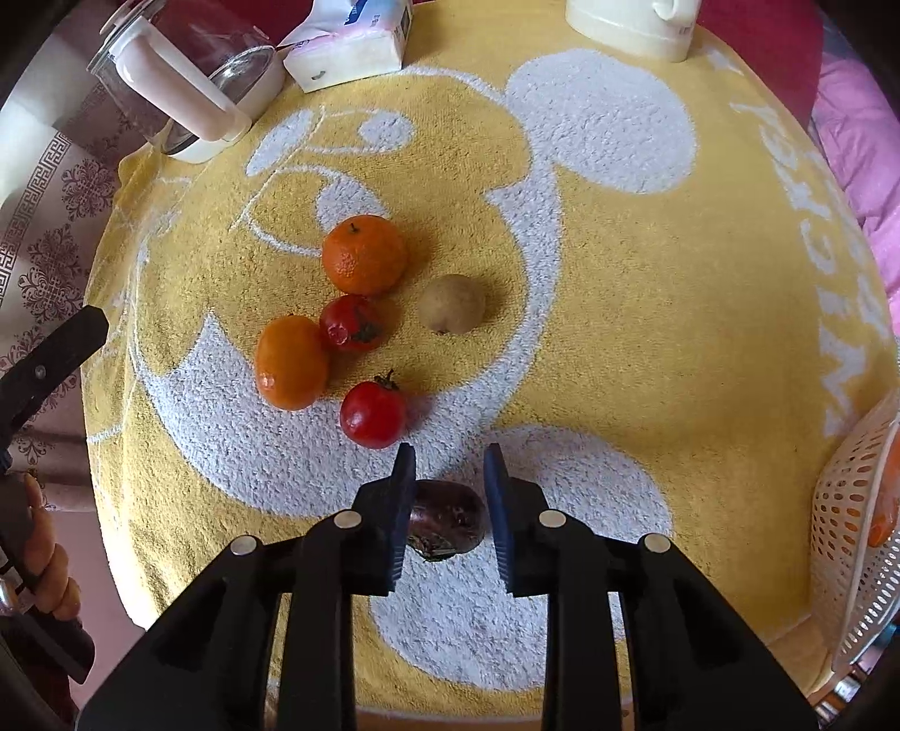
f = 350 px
Which way should a virtual pan shift the view, right or left, so that the yellow towel located at (647,281) drifts toward the edge?
Left
If the yellow towel located at (647,281) were shoved to the left across the picture, would it head toward the edge or the middle?
The middle
Viewing this photo on a small screen that starts at the top and scrolls down, which of the small tan fruit located at (451,304) or the red tomato located at (373,415) comes into view last?
The red tomato
If the robot collected items in top-down order as shown in the photo, which of the round tangerine located at (364,255) or the red tomato located at (373,415) would be collected earlier?
The round tangerine
